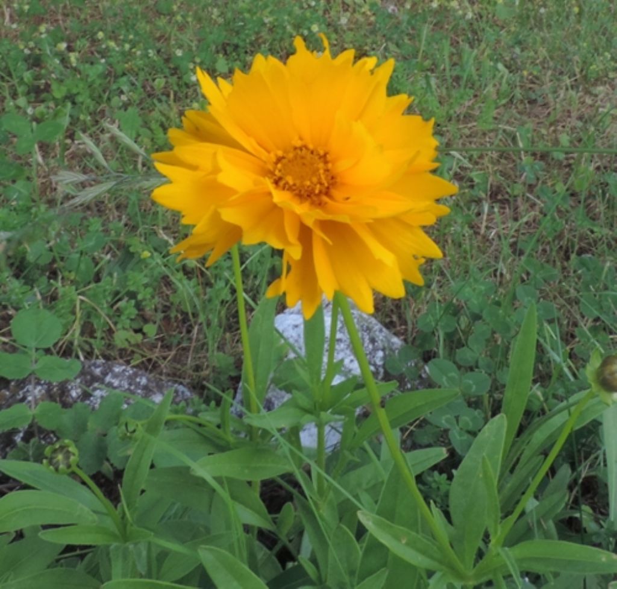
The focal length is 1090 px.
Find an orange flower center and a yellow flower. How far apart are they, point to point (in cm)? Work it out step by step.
Orange flower center: pixel (303, 173), depth: about 21.2 cm
Yellow flower: pixel (308, 176), depth: about 21.2 cm
Offset across the image: about 0.1 cm
Depth offset = 21.2 - 21.2 = 0.0 cm
Straight-line distance = sqrt(offset across the image^2 + depth offset^2) = sqrt(0.1^2 + 0.0^2) = 0.1 cm
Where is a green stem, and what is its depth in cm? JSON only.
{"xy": [391, 437], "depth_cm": 19.8}
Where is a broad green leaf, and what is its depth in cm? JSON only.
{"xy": [474, 488], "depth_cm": 23.0}
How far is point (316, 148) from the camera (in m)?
0.21
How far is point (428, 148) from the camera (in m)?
0.20
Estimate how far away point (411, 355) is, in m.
0.33
